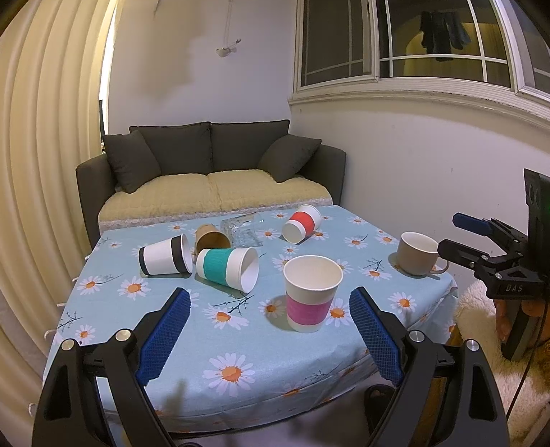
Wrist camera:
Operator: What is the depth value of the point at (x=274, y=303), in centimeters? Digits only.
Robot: 33.4
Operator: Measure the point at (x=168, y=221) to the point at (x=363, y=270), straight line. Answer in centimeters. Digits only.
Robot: 78.1
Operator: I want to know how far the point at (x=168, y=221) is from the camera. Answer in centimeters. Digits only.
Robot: 86.8
